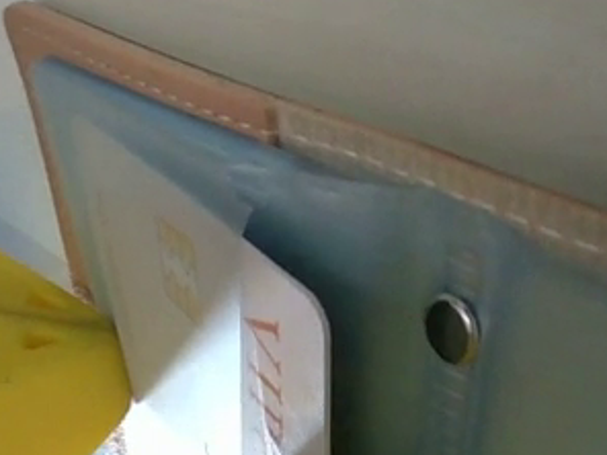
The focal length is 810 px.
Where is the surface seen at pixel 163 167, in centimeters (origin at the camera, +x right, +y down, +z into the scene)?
(-1.7, -0.7, 9.9)

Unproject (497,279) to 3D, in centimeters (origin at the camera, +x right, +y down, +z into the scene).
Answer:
(1.7, 0.5, 7.1)

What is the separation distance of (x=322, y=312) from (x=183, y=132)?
0.028 m

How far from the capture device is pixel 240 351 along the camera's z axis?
0.096 meters

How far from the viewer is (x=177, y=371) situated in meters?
0.114

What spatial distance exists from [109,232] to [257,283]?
0.119ft

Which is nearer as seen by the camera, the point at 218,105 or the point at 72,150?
the point at 218,105

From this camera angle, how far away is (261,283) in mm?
88

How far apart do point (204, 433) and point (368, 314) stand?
1.63 inches

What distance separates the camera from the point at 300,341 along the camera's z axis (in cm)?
8.5

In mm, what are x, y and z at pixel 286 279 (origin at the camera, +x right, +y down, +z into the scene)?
(-2, 5, 83)

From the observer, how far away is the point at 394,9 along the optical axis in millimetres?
73

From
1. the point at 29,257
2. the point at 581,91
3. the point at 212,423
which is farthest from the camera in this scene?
the point at 29,257

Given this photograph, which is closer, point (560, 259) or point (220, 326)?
point (560, 259)

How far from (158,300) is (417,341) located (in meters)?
0.043

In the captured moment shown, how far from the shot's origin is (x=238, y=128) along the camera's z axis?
89 mm

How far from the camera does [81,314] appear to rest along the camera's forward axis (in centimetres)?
12.8

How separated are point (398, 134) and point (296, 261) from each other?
19 millimetres

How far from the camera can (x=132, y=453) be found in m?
0.143

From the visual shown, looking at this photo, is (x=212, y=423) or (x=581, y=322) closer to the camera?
(x=581, y=322)

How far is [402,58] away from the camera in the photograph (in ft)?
0.245

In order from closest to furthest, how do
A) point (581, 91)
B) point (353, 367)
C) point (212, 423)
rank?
1. point (581, 91)
2. point (353, 367)
3. point (212, 423)
